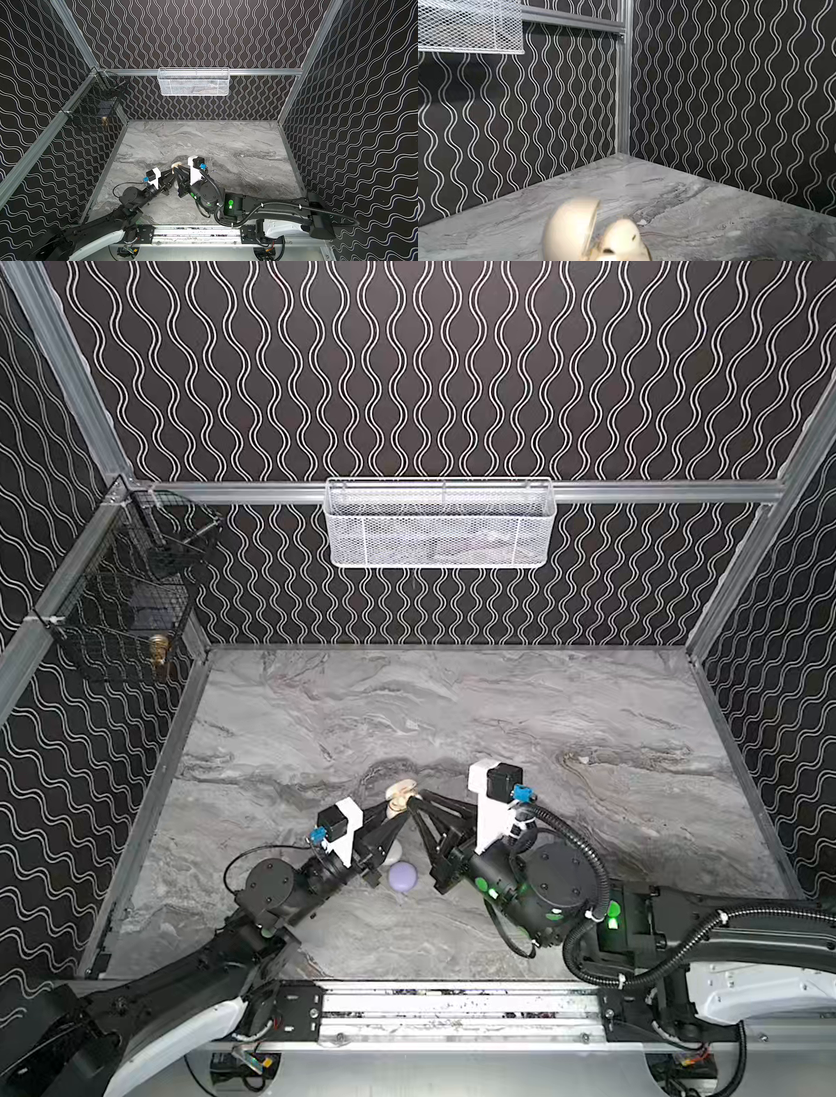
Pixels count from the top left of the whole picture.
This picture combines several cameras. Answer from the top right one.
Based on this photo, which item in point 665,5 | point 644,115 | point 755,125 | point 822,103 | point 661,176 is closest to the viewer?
point 822,103

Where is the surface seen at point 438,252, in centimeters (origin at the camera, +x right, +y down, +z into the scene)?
(-31.4, 19.1, 44.4)

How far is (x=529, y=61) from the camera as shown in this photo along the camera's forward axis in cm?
69.5

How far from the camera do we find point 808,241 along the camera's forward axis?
0.507m

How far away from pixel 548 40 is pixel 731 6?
18.79 inches

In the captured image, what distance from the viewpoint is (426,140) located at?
539 mm

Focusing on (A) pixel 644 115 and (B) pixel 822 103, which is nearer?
(B) pixel 822 103

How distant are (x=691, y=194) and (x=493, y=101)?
1.695 feet

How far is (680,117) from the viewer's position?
33.43 inches

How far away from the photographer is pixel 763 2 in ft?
2.135

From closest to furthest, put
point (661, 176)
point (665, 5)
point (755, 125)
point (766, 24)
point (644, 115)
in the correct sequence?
point (766, 24) → point (755, 125) → point (661, 176) → point (665, 5) → point (644, 115)

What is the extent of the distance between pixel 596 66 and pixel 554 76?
164mm

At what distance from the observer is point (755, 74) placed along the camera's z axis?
2.252ft

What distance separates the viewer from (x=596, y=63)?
87.2 cm

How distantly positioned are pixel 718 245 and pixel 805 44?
17.74 inches

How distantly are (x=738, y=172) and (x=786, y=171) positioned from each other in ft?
0.383

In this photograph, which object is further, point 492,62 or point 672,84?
point 672,84

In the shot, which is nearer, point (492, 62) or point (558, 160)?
point (492, 62)

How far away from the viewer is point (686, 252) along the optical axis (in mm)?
469

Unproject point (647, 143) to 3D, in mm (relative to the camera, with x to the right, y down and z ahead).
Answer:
(70, 43, 950)

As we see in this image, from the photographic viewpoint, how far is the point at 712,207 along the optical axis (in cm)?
61.7

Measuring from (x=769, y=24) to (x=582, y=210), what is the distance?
710mm

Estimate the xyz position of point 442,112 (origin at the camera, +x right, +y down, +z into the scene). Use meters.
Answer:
(-0.378, -0.034, 0.556)
